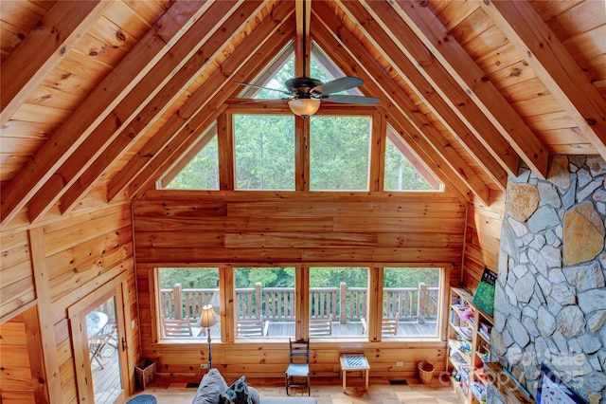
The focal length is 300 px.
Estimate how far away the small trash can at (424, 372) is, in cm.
505.9
